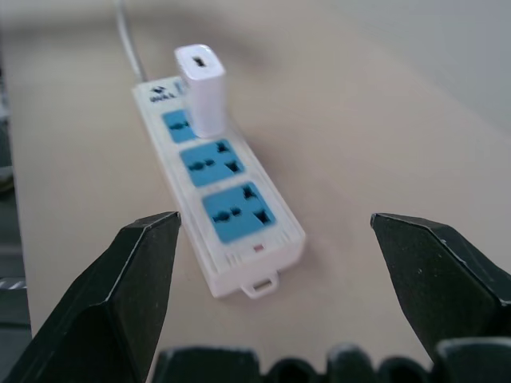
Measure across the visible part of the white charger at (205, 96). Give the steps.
Actual size ≈ 5.9 cm
Edge pixels: (196, 44), (213, 135)
Size in pixels = √((213 − 196)² + (135 − 44)²) = 93 px
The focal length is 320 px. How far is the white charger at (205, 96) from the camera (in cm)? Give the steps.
Depth = focal length × actual size ÷ size in pixels = 320 × 5.9 ÷ 93 = 20.3 cm
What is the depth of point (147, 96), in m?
0.243
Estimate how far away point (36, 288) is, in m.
0.187
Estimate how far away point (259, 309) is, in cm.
18.4
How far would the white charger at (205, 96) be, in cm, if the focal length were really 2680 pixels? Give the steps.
Depth = focal length × actual size ÷ size in pixels = 2680 × 5.9 ÷ 93 = 170.0 cm
